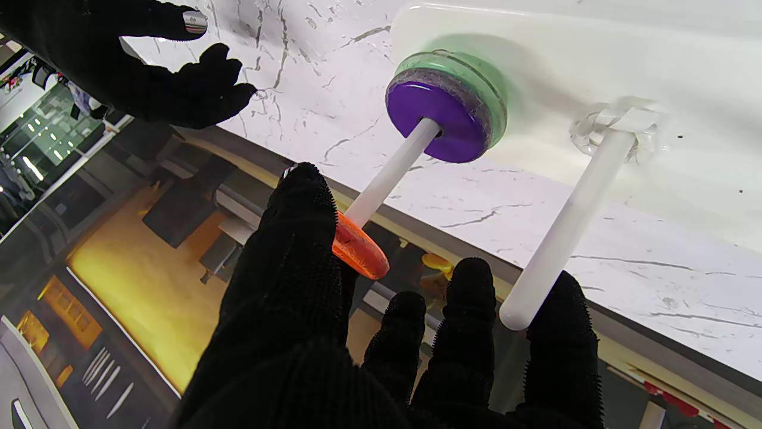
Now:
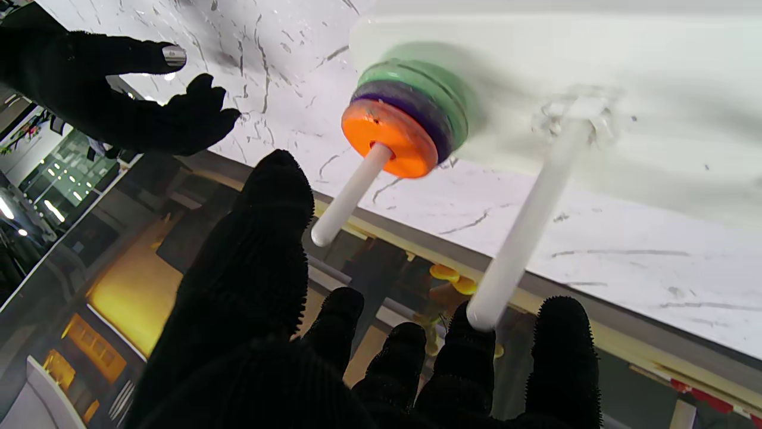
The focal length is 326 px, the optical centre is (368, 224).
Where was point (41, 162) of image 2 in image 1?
[21, 116]
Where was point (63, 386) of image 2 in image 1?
[36, 349]
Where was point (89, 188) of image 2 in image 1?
[71, 148]
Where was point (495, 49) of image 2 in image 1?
[551, 52]
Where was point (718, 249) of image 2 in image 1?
[721, 267]
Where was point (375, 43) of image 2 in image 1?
[422, 31]
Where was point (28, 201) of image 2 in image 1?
[6, 155]
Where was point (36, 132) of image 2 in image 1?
[17, 84]
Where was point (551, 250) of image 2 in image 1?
hidden
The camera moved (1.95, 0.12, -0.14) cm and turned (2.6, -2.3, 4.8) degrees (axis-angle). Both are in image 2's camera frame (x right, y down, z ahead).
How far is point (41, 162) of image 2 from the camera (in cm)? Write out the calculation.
Match in image 1: (21, 116)
Lens distortion: too large to triangulate
Depth ≈ 418.4 cm
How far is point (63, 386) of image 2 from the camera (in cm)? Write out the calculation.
Match in image 1: (36, 349)
Lens distortion: small
Without the rotation = (36, 349) rotated by (-2.6, 2.3, -4.8) degrees = (67, 388)
Disparity in x = 67 - 63 = 4 px, too small to triangulate
Depth ≈ 80.0 cm
